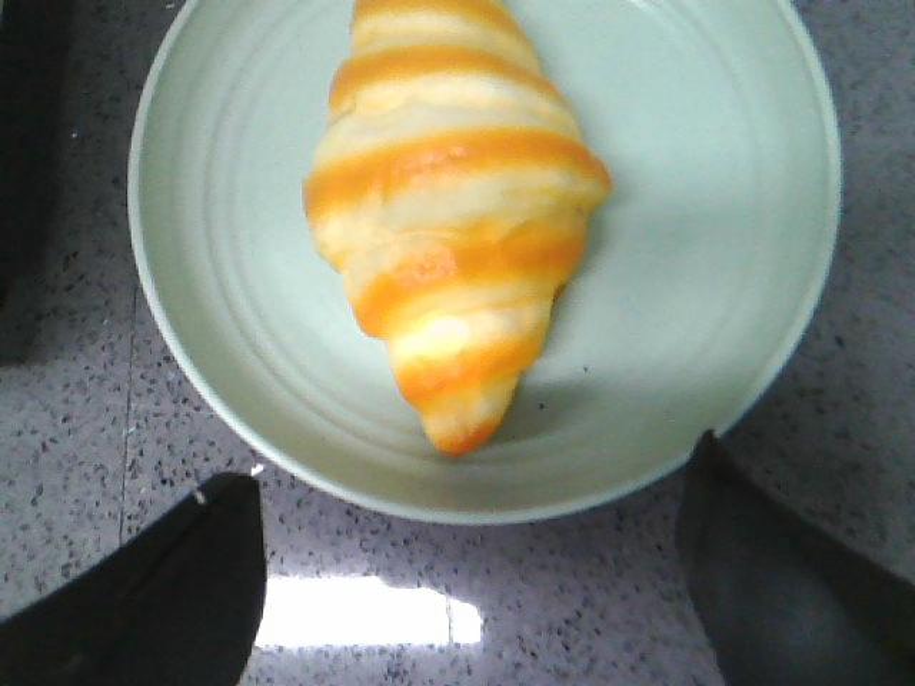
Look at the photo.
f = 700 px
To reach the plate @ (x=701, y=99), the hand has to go right.
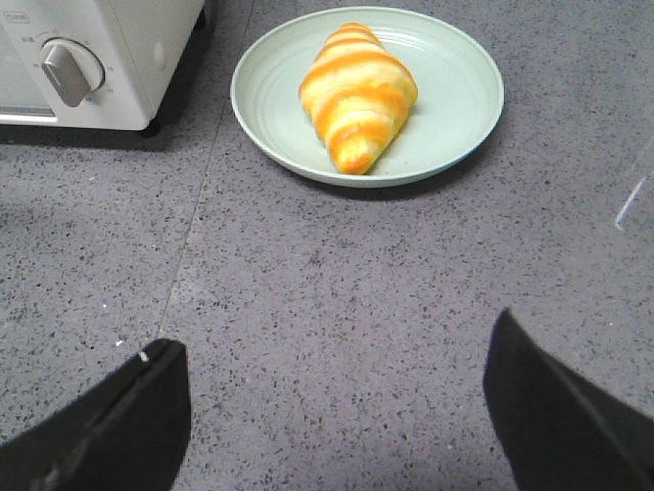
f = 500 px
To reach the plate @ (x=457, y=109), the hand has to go right.
